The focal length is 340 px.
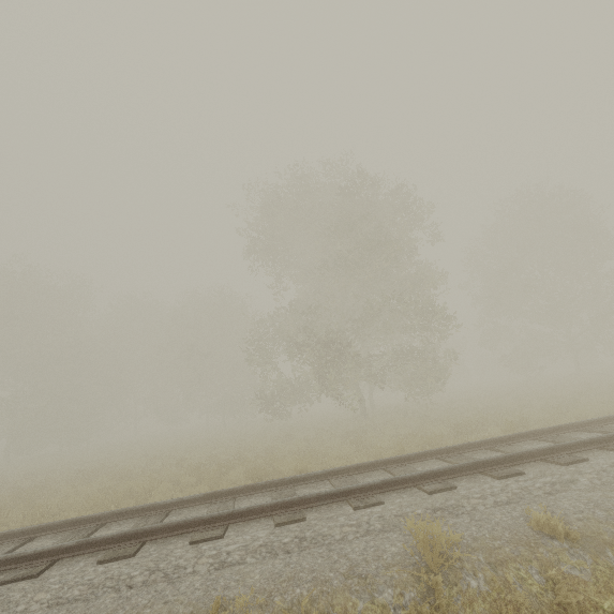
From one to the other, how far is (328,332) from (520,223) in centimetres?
2270

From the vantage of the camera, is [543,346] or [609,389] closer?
[609,389]

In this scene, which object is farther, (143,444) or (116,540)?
(143,444)

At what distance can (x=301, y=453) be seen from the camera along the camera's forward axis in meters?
13.4

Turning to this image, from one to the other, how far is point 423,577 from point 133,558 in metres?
3.81

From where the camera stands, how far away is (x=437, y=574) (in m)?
3.73

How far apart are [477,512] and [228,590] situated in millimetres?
3460

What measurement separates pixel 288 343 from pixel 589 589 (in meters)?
16.5

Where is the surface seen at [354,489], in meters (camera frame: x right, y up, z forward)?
(0.78, -3.02, 5.72)

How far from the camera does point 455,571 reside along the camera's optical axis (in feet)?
12.3

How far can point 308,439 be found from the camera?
50.6 ft

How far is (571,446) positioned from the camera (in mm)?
6424

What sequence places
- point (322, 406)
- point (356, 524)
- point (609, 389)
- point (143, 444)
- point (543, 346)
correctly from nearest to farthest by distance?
point (356, 524), point (609, 389), point (143, 444), point (543, 346), point (322, 406)

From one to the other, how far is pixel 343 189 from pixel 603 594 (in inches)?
683

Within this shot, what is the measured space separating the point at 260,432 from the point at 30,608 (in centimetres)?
1836

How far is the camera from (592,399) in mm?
15131

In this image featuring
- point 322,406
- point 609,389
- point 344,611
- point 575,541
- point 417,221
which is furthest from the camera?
point 322,406

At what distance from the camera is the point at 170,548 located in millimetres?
4873

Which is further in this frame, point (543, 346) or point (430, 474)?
point (543, 346)

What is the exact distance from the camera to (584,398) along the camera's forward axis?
50.0 ft

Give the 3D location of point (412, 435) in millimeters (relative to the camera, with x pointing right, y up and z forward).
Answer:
(3487, -4273, 11499)

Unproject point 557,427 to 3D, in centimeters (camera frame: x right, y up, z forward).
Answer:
(581, -278, 806)

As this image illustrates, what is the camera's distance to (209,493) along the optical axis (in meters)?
6.80
